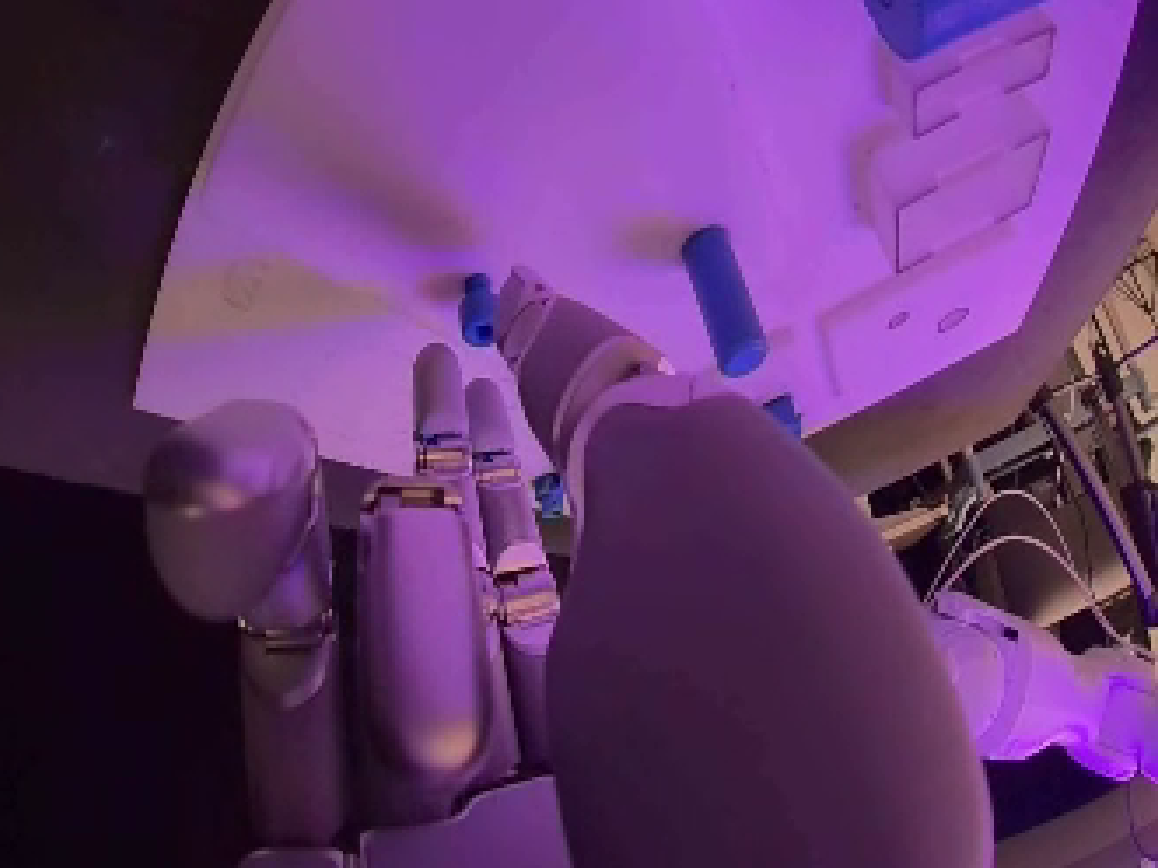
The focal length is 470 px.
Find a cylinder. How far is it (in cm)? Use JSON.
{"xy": [736, 337], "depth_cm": 13.2}
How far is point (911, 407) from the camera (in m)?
0.388
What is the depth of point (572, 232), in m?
0.148
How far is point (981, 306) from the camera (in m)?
0.234
